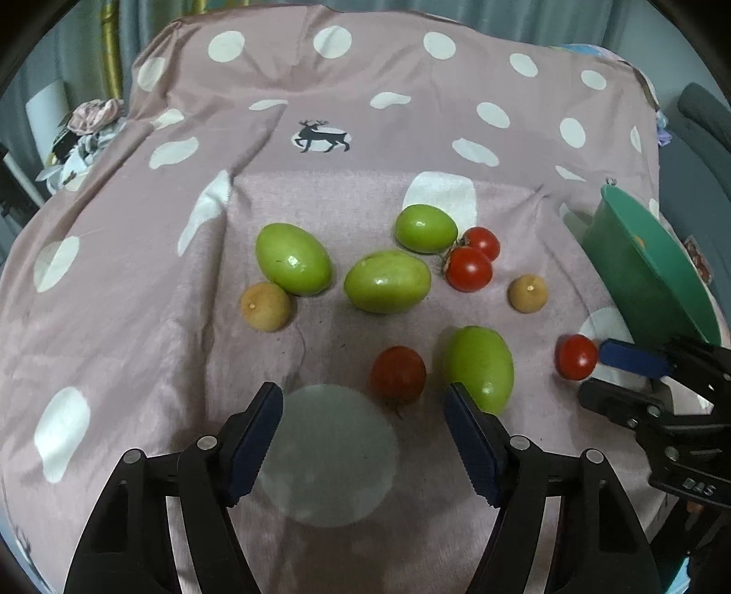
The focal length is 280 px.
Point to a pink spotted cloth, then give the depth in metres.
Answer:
(137, 297), 0.146 metres

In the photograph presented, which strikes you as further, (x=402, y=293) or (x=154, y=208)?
(x=154, y=208)

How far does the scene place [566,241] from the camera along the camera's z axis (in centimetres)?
18.7

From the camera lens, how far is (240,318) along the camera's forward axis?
0.15 m

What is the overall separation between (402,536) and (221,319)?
5.62 inches

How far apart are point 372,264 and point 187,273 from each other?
0.10 metres

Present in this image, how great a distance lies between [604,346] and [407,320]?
0.14 m

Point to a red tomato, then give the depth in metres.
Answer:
(397, 373), 0.121 metres

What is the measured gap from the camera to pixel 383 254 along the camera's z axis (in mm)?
147

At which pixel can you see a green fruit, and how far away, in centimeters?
(479, 366), 11.7 centimeters

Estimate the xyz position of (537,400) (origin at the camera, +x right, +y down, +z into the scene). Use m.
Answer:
(0.105, 0.053, 0.140)

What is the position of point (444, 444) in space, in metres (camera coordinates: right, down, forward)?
(0.040, 0.066, 0.125)

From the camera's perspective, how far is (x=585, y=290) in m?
0.17

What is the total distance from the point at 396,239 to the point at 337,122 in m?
0.23

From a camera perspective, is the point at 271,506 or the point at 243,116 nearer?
the point at 271,506

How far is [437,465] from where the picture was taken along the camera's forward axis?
4.70 inches

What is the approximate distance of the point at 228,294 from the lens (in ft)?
0.49

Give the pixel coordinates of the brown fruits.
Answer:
(266, 306)

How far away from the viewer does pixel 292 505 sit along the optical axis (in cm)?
10.2

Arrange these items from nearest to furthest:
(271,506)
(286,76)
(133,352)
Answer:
(271,506) → (133,352) → (286,76)

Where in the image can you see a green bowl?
[639,256]

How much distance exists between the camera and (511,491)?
55mm
